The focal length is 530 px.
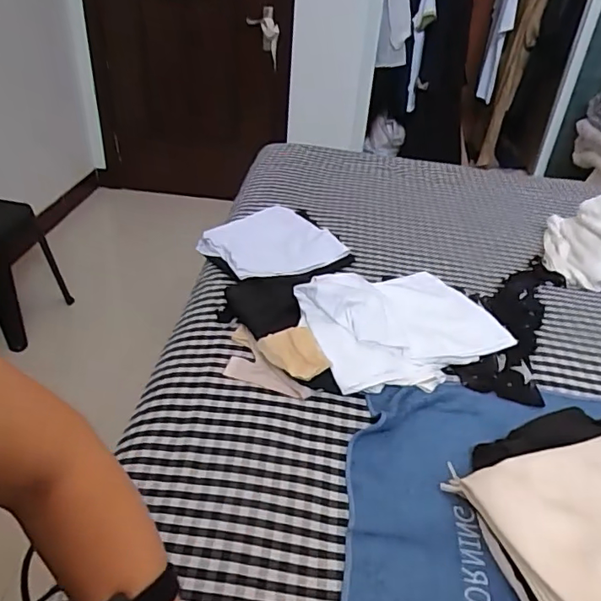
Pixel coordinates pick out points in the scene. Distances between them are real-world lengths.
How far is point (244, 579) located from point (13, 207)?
1640 mm

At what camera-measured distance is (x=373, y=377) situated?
847 millimetres

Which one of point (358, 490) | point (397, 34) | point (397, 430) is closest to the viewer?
point (358, 490)

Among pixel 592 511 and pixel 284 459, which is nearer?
pixel 592 511

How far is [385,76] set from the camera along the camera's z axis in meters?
2.56

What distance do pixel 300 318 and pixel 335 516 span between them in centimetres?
34.8

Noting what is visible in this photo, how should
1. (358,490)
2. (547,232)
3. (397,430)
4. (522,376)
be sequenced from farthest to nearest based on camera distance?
(547,232)
(522,376)
(397,430)
(358,490)

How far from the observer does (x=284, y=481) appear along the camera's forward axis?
2.336ft

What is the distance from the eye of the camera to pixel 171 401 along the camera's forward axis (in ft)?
2.67

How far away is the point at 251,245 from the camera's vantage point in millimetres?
1157

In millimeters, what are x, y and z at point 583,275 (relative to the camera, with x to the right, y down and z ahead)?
(636, -56, 1193)

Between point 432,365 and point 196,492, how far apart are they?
443 millimetres

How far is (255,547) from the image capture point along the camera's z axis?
0.62m

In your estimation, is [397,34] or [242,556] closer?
[242,556]

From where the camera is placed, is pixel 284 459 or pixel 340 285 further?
pixel 340 285

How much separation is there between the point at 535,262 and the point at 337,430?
74.0 centimetres

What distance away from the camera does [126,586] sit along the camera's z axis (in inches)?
14.13

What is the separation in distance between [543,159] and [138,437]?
2.42 metres

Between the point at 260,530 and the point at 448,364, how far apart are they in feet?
1.43

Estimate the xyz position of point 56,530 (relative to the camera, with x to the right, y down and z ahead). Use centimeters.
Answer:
(-16.1, 15.2, 35.1)

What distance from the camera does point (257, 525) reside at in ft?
2.13

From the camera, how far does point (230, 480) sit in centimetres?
70.3

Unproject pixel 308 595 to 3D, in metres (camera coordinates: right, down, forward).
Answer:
(0.009, 0.326, 0.587)
